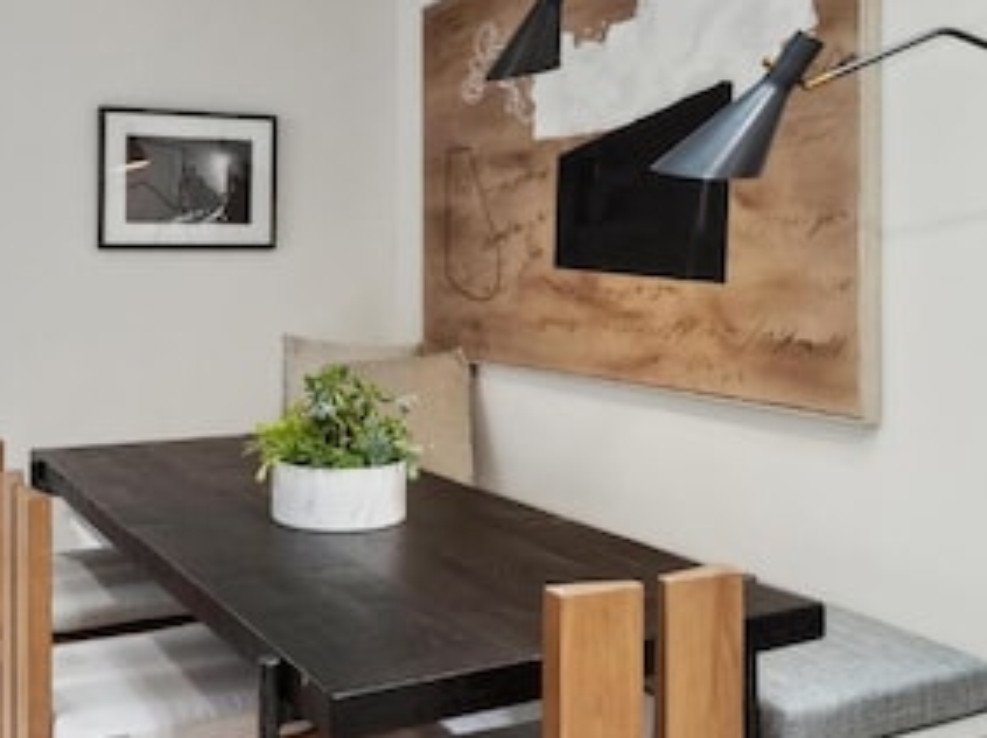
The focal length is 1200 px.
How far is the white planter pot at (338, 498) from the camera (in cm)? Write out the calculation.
Opposite edges: (269, 498), (407, 499)
True size ≈ 24.1 cm
Apparent size = √((407 - 269)² + (499 - 498)²) = 138 px
Depth = focal length × true size / apparent size = 1200 × 24.1 / 138 = 209.6 cm
